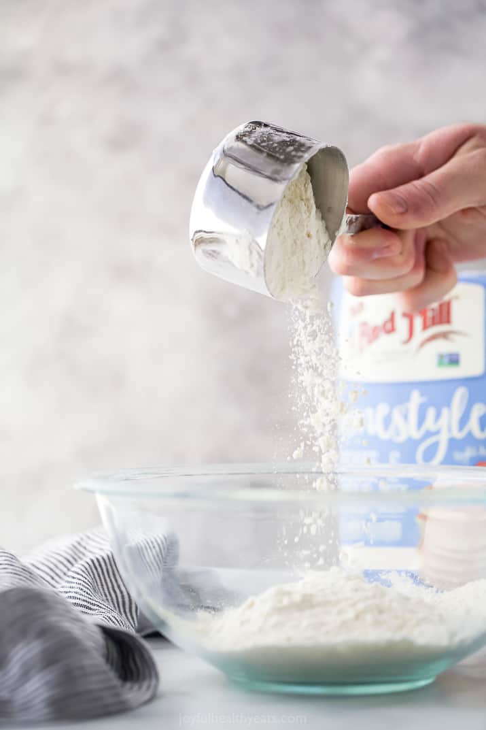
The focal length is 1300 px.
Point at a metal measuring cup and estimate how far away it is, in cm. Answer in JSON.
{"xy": [258, 197], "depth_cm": 58.6}
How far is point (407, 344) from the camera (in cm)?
86.2
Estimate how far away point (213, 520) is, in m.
0.524
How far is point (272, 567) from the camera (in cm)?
56.2
